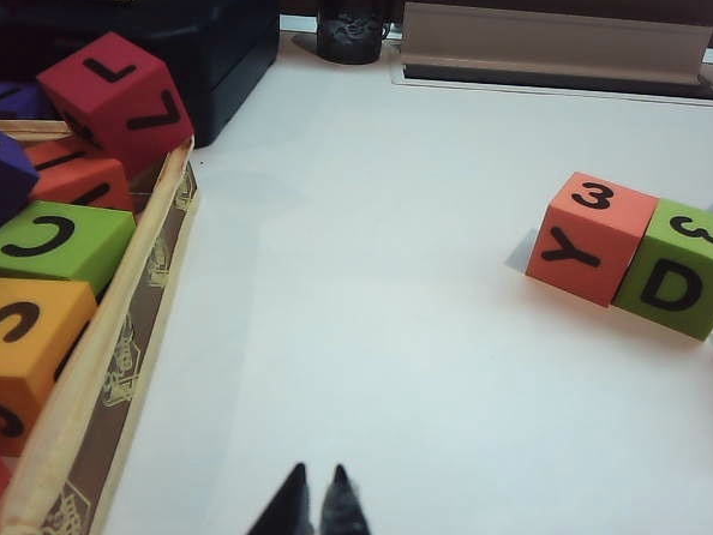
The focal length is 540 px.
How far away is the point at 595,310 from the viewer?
310 millimetres

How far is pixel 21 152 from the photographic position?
0.886 feet

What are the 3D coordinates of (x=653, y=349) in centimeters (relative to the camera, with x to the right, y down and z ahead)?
(15.8, 4.4, 28.8)

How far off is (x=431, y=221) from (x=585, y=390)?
0.156 meters

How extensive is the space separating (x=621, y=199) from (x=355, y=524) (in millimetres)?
285

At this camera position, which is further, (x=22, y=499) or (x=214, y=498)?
(x=214, y=498)

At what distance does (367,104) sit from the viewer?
52.8cm

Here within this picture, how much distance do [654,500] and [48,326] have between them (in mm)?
248

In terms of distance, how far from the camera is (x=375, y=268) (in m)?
0.329

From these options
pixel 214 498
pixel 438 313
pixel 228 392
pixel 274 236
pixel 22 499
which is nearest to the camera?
pixel 22 499

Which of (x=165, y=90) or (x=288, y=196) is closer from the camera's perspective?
(x=165, y=90)

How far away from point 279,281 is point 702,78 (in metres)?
0.624

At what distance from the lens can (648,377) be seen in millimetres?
273

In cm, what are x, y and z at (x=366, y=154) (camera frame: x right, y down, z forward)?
(0.8, -9.3, 44.7)

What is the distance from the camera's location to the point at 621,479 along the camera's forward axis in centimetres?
22.7

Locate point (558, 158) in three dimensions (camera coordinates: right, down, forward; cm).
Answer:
(17.2, -9.3, 46.1)

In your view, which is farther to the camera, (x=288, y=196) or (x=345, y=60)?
(x=345, y=60)

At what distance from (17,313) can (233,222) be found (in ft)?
0.530

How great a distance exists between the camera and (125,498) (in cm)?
21.1

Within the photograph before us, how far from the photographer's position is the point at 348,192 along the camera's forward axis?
0.396m

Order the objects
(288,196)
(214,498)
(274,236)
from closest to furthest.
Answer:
(214,498) < (274,236) < (288,196)

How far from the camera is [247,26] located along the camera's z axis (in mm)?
487

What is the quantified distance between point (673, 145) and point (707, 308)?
272 millimetres
